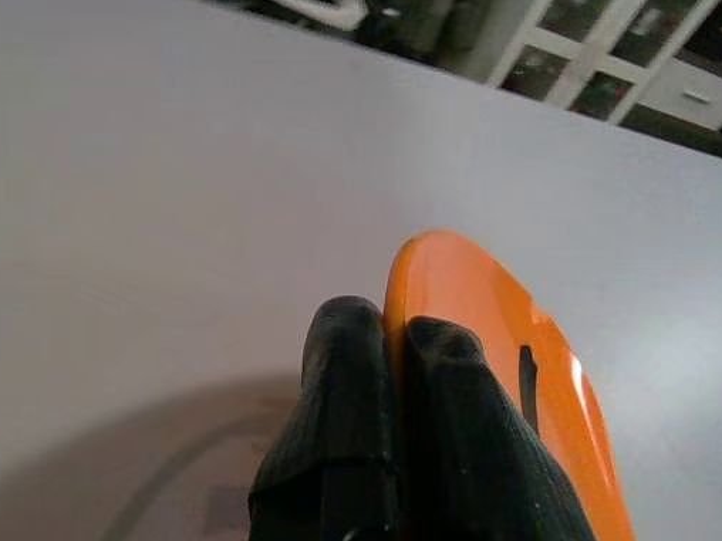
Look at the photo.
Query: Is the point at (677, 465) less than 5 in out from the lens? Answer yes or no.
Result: no
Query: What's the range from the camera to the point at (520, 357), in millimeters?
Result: Approximately 211 mm.
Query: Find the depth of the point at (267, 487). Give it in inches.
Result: Close to 2.6 in.
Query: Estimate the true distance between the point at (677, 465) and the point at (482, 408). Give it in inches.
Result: Best guess: 11.2 in.
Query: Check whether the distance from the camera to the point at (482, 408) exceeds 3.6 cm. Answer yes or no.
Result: yes
